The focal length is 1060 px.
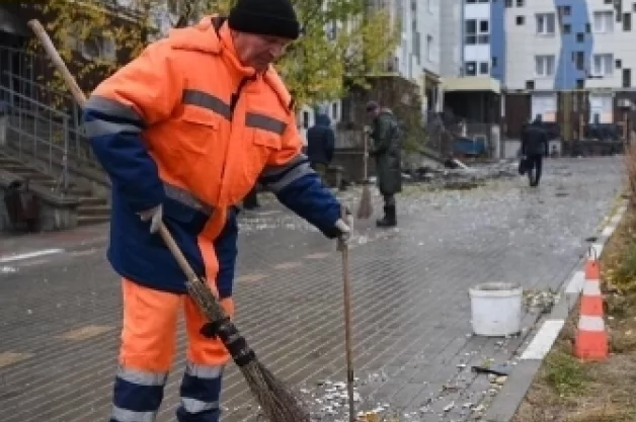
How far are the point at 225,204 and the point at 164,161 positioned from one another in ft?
1.11

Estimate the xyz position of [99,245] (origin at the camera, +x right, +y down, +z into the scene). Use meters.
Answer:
(-3.08, 0.50, 15.50)

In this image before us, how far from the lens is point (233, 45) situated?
4.80m

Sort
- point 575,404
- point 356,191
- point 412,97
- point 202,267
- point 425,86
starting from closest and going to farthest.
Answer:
1. point 202,267
2. point 575,404
3. point 356,191
4. point 412,97
5. point 425,86

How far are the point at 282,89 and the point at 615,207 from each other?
1627 centimetres

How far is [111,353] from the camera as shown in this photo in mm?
7898

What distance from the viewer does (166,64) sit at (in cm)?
463

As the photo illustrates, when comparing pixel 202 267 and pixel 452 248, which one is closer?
pixel 202 267

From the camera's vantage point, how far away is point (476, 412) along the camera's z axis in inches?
229

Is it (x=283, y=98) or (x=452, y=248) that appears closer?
(x=283, y=98)

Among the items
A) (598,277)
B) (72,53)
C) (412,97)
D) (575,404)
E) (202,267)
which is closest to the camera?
(202,267)

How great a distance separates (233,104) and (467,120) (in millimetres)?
63629

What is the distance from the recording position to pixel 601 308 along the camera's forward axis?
6.98m

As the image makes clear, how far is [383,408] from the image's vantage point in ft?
19.8

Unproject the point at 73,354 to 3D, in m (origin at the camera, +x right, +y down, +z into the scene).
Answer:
(-1.75, 1.04, 7.83)

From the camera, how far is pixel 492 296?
7.90 metres

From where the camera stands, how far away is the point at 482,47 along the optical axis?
7335 cm

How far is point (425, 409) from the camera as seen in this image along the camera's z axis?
597 centimetres

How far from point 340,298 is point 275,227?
26.5ft

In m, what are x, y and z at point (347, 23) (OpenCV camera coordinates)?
(0.76, -4.67, 26.79)

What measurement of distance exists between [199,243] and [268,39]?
3.19 feet

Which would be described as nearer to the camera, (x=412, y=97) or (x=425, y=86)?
(x=412, y=97)

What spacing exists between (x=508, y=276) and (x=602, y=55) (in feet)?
205
